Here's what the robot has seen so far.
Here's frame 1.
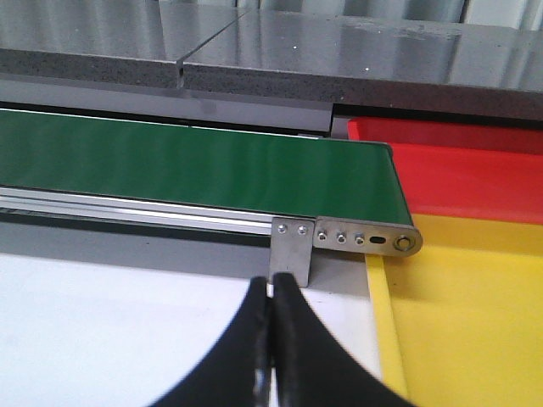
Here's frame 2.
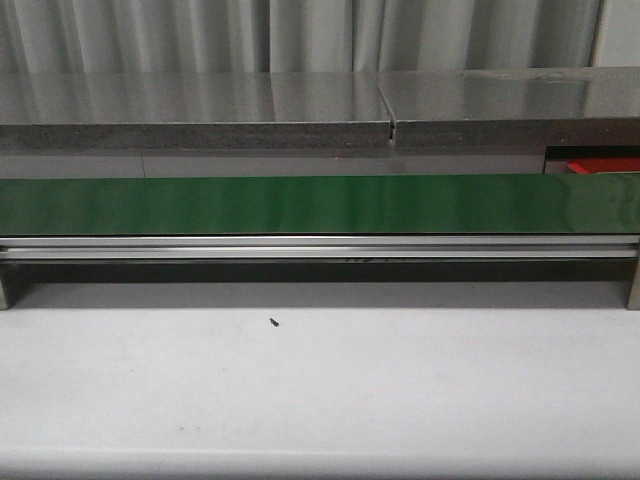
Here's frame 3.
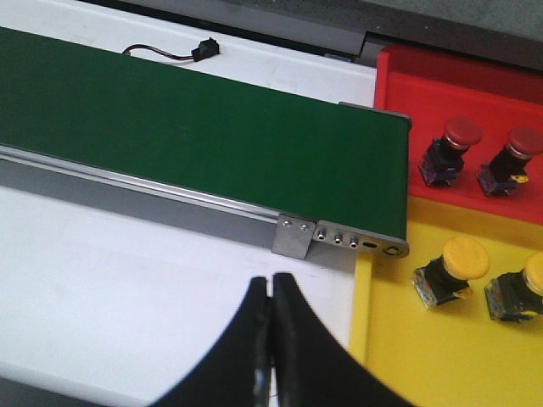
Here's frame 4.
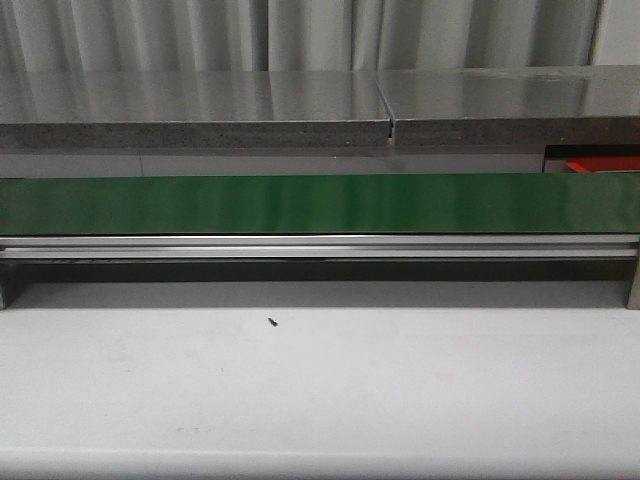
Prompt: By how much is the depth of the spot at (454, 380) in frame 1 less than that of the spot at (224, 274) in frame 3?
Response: 10.8 cm

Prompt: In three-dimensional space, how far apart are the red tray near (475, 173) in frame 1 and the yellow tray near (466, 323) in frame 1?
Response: 28.0 cm

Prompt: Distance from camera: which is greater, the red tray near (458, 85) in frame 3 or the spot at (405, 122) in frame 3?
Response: the red tray near (458, 85) in frame 3

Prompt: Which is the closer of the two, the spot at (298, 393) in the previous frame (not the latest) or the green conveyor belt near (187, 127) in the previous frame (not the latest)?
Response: the spot at (298, 393) in the previous frame (not the latest)

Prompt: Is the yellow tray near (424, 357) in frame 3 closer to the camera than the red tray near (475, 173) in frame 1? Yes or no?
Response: yes

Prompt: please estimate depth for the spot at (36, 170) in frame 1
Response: 36.5 cm

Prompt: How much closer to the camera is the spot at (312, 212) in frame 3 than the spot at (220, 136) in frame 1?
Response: 8.5 cm

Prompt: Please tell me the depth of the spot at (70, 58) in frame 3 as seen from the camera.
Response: 43.5 cm

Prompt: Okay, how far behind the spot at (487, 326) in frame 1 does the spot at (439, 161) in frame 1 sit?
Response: 24.9 cm

